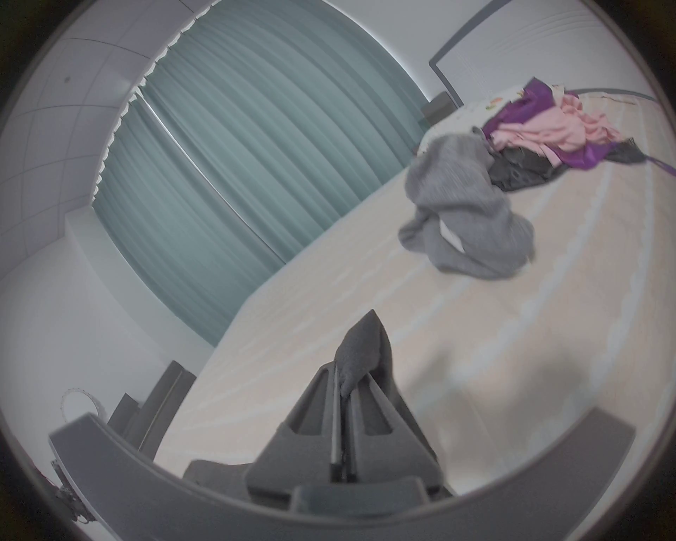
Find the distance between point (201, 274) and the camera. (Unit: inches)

61.1

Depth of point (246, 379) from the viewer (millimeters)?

338

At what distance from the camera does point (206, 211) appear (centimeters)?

129.8

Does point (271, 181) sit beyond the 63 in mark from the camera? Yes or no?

No.

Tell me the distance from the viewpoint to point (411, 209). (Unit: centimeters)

41.5

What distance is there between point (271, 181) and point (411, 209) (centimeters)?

117.3

